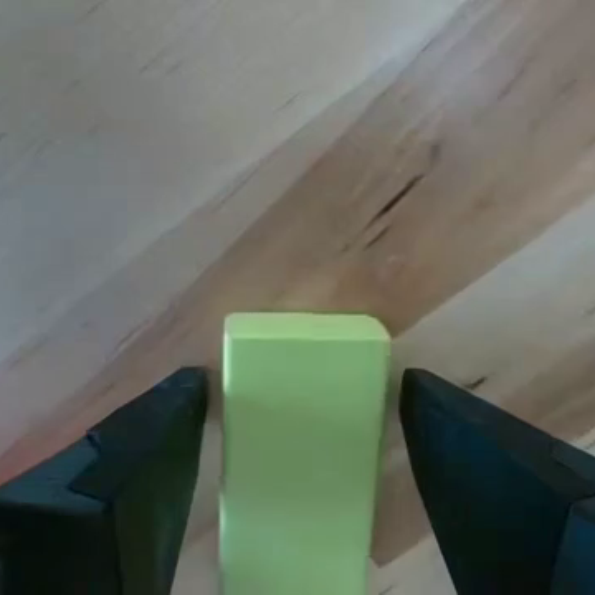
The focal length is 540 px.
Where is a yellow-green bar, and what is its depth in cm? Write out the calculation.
Position in the image: (303, 433)
Endpoints: (223, 452), (378, 456)
Apparent span = √((378 − 223)² + (456 − 452)²) = 155 px
Physical span ≈ 2.7 cm
Distance = focal length × physical span ÷ apparent span = 540 × 2.7 ÷ 155 = 9.4 cm
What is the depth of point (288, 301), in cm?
9.9
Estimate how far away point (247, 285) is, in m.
0.098
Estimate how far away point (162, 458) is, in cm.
7.5
